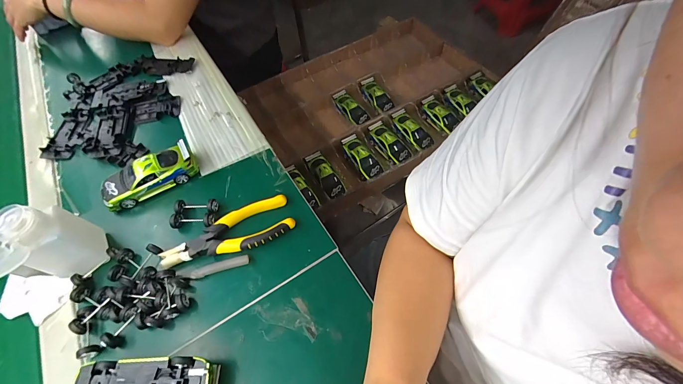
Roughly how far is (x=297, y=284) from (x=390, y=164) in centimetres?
40.7

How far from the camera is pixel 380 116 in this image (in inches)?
29.81

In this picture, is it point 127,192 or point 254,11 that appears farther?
point 254,11

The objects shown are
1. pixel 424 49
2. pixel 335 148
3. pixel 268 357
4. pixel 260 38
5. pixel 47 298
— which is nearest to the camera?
pixel 268 357

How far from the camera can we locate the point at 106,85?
55.0cm

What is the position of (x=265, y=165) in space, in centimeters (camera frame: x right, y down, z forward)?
(-11.4, -4.0, 45.5)

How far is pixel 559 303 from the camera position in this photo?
0.681 feet

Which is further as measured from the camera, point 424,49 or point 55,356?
point 424,49

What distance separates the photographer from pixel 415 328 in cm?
28.1

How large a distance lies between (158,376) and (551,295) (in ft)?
1.126

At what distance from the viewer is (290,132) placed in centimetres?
78.3

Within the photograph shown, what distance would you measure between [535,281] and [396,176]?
47.7 cm

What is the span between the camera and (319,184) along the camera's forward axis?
2.227 feet

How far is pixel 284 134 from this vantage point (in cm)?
78.6

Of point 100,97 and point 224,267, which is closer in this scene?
point 224,267

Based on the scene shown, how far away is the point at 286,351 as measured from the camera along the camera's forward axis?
1.065 ft

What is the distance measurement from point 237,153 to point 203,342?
0.262m

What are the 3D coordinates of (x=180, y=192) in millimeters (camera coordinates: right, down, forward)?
(-233, 1, 441)

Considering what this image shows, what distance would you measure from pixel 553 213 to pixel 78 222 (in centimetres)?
49.5

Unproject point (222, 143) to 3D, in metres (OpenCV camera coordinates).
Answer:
(-0.188, -0.076, 0.477)

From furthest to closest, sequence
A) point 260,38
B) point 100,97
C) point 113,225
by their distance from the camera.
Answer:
point 260,38 > point 100,97 > point 113,225

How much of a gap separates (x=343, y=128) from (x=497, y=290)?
590 mm

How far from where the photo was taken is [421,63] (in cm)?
89.4
